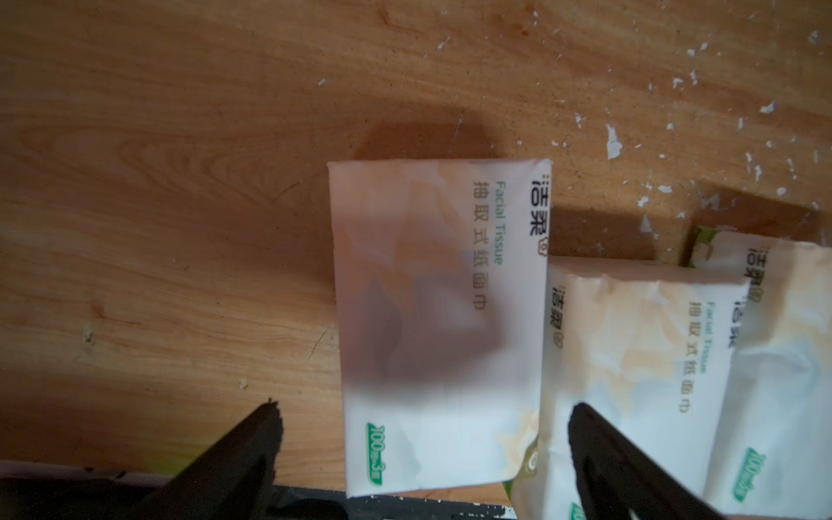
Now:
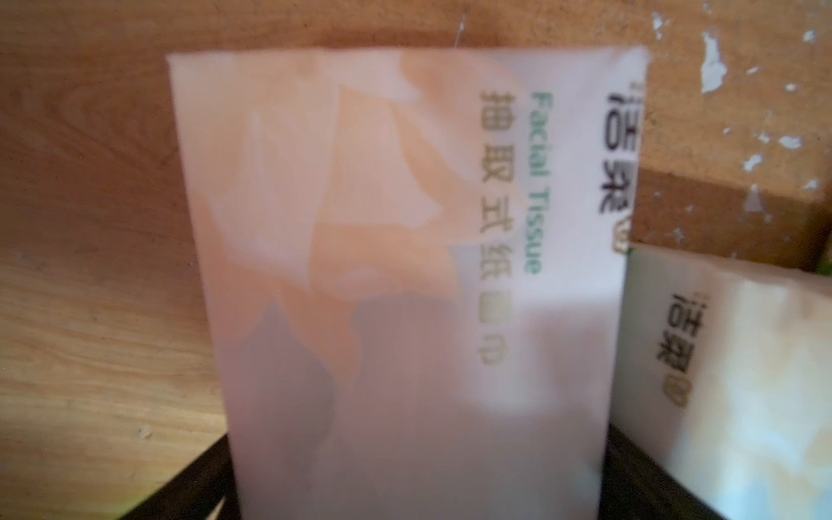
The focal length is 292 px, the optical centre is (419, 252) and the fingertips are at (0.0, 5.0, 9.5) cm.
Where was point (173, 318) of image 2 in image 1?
[270, 302]
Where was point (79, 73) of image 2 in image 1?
[226, 148]
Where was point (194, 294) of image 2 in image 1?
[286, 286]
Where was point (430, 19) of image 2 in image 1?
[441, 116]
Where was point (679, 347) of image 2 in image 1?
[557, 316]
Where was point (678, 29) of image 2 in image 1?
[591, 122]
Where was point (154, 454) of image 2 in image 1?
[248, 400]
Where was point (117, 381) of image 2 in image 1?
[228, 347]
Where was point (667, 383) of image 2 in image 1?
[554, 337]
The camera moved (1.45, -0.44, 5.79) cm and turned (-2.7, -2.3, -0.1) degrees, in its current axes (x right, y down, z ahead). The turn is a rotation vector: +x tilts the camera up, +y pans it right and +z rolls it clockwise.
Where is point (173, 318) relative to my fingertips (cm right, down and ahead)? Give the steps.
Match in image 1: (270, 302)
Lens distortion: small
Without the rotation = (270, 302) rotated by (2.7, 2.3, 0.1) degrees = (285, 287)
Disparity in x = 285 - 173 = 112 px
Pixels from centre = 285 - 419 = -134 px
Depth = (focal length * move right - pixels from centre * move ahead) / disparity = (292 * 1.45 - (-134) * 5.79) / 112 = (423.4 - (-775.86)) / 112 = 1199.26 / 112 = 10.7 cm
Right of the camera = (x - centre x) * depth / focal length = (173 - 419) * 10.7 / 292 = -9.0 cm
Down from the camera = (y - centre y) * depth / focal length = (318 - 252) * 10.7 / 292 = 2.4 cm
From the fingertips = (right, down, depth) - fingertips = (-9.0, 2.4, 10.7) - (0.0, 5.0, 9.5) = (-9.0, -2.6, 1.2) cm
If I closed now, would that point be between the fingertips? no
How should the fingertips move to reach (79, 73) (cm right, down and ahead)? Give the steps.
Match in image 1: (226, 148)
Lens distortion: small
Without the rotation = (226, 148) rotated by (2.7, 2.3, 0.1) degrees = (239, 135)
Disparity in x = 239 - 79 = 160 px
Pixels from centre = 239 - 419 = -180 px
Depth = (focal length * move right - pixels from centre * move ahead) / disparity = (292 * 1.45 - (-180) * 5.79) / 160 = (423.4 - (-1042.2)) / 160 = 1465.6 / 160 = 9.2 cm
Right of the camera ≈ -10.8 cm
Down from the camera ≈ -5.2 cm
From the fingertips = (right, down, depth) - fingertips = (-10.8, -5.2, 9.2) - (0.0, 5.0, 9.5) = (-10.8, -10.2, -0.3) cm
If I closed now, would that point be between the fingertips? no
